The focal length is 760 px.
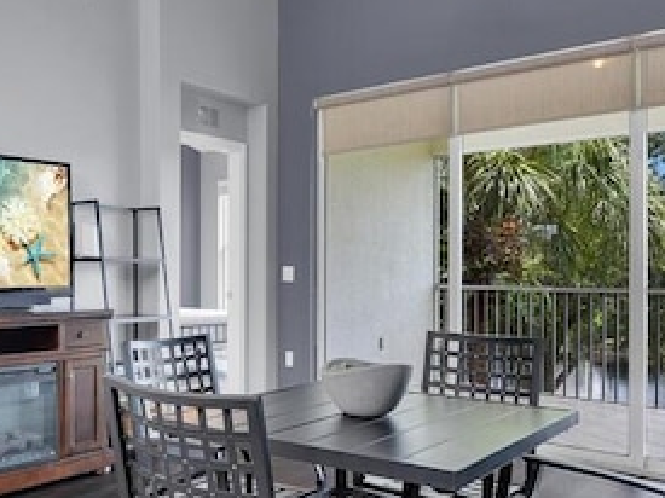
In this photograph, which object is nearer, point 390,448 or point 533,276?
point 390,448

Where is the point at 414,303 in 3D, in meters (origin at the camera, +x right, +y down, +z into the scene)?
(0.56, 0.40, 5.59)

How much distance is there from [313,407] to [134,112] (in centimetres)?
327

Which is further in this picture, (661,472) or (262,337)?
(262,337)

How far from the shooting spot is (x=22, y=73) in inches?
170

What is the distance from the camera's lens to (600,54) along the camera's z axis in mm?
4725

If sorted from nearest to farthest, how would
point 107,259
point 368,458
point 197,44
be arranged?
point 368,458 → point 107,259 → point 197,44

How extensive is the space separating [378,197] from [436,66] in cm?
105

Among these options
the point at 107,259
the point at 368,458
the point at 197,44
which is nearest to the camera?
the point at 368,458

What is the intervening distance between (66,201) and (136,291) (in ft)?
2.77

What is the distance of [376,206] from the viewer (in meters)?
5.81

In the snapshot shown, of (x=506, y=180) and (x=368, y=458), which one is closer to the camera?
(x=368, y=458)

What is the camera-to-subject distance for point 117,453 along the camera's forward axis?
1.68m

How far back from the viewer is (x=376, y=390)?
7.38 feet

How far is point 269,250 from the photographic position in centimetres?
599

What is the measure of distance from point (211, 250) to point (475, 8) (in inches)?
208

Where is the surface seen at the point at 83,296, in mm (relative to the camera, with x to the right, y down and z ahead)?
(-1627, 308, 4715)

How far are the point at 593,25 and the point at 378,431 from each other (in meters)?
3.41

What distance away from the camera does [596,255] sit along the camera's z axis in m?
4.95

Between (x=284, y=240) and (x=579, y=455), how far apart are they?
257cm

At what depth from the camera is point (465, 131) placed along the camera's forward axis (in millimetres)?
5183

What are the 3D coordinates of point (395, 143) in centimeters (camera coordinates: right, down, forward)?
(41, -73, 551)

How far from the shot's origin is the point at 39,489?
377cm
